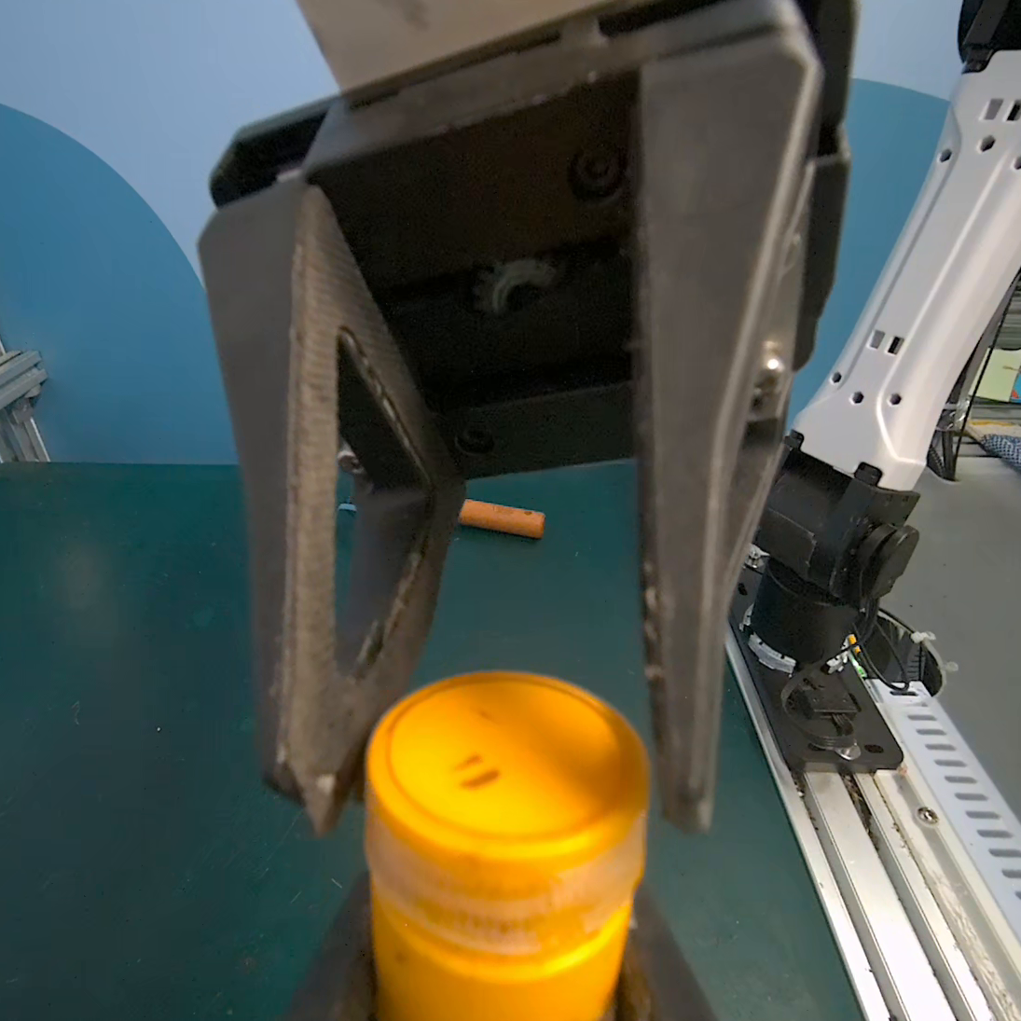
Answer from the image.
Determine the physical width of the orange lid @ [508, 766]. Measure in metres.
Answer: About 0.029 metres, judging by the image.
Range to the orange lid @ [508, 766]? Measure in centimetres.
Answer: About 7.0 centimetres.
